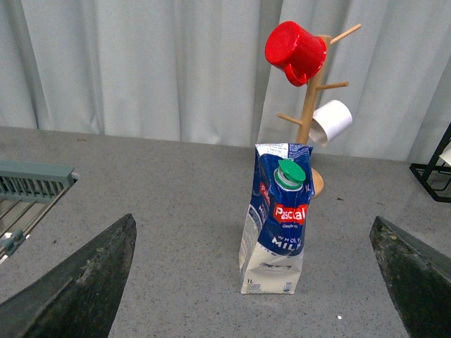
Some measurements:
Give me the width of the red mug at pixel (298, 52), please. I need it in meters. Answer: 0.064 meters
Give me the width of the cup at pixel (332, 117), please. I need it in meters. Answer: 0.087 meters
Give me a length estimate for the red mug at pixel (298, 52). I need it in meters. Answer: 0.091 meters
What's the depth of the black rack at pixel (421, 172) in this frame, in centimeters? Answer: 66.6 centimeters
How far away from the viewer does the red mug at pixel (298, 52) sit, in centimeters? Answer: 40.3 centimeters
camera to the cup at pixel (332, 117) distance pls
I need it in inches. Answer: 20.5 inches
